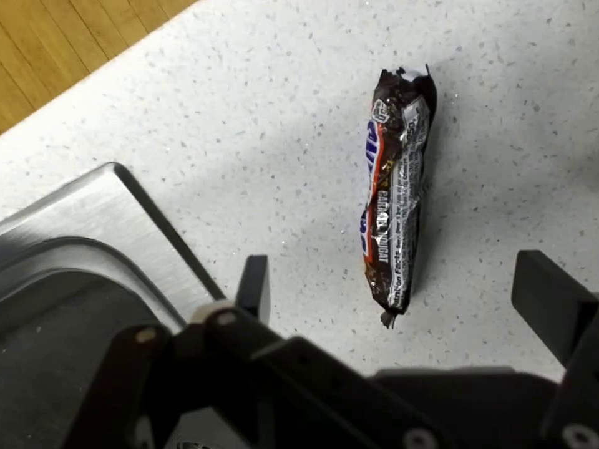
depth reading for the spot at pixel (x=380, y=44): 23.1 cm
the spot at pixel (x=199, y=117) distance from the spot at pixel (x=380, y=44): 10.2 cm
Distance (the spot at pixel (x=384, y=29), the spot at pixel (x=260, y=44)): 6.3 cm
